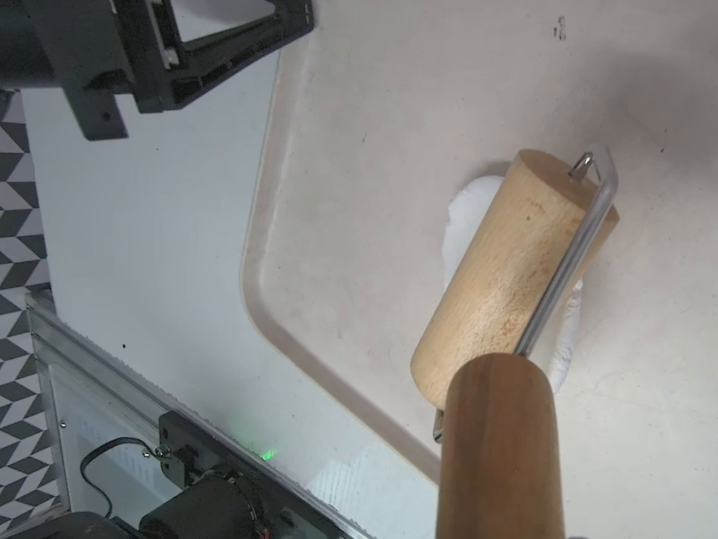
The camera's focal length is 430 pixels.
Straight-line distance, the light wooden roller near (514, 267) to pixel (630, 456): 0.14 m.
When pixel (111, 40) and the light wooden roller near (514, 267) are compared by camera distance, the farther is pixel (111, 40).
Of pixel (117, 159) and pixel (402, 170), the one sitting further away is pixel (117, 159).
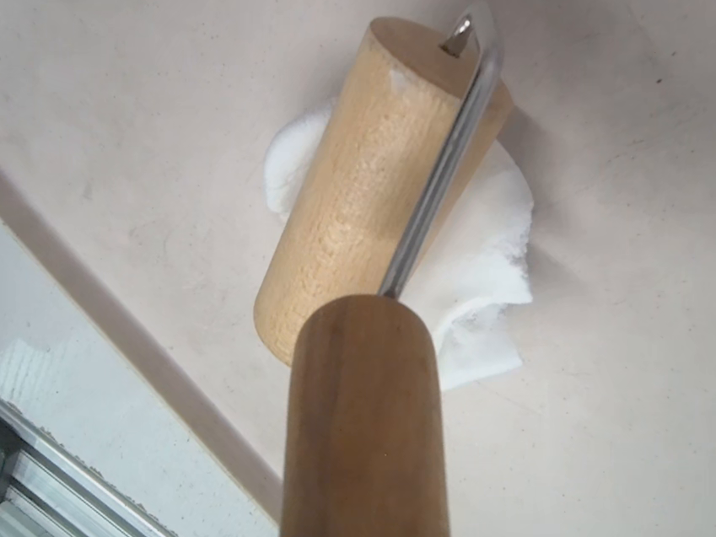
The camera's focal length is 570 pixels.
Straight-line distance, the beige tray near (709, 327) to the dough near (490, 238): 0.08 m.
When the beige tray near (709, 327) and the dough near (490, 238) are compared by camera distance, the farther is the beige tray.
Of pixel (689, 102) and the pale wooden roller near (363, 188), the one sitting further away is pixel (689, 102).
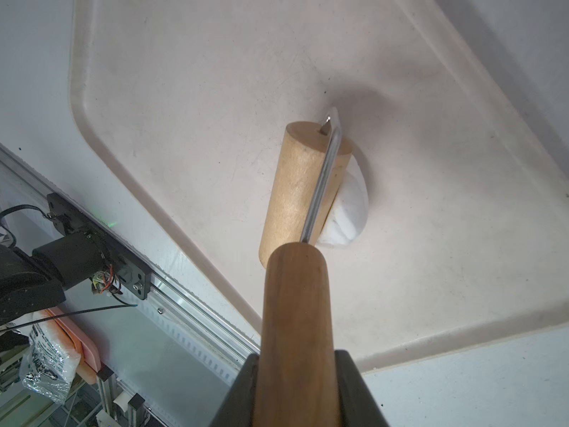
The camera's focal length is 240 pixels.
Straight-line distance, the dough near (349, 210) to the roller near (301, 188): 0.03 m.
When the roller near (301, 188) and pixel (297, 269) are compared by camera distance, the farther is the roller near (301, 188).
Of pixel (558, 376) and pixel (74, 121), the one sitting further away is pixel (74, 121).
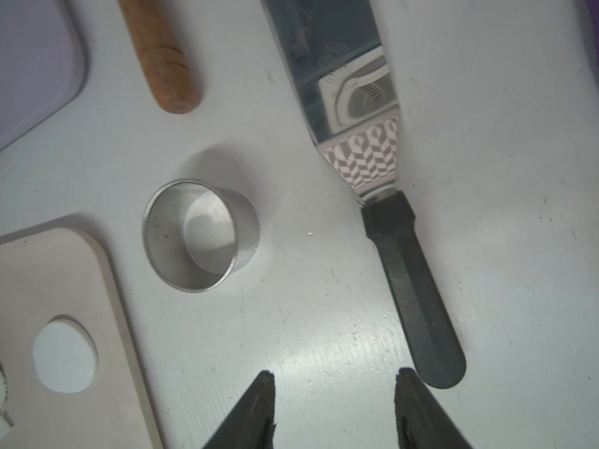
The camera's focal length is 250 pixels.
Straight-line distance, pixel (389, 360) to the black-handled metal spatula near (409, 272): 0.07 m.
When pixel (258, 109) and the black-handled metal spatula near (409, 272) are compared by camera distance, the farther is pixel (258, 109).
